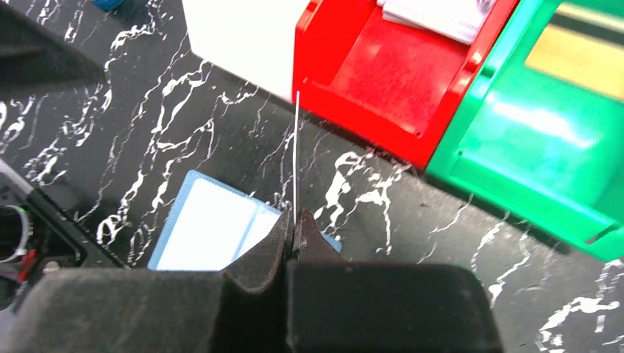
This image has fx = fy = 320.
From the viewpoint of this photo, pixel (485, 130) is 246 mm away.
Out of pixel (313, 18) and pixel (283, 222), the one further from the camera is pixel (313, 18).
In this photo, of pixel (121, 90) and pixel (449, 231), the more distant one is pixel (121, 90).
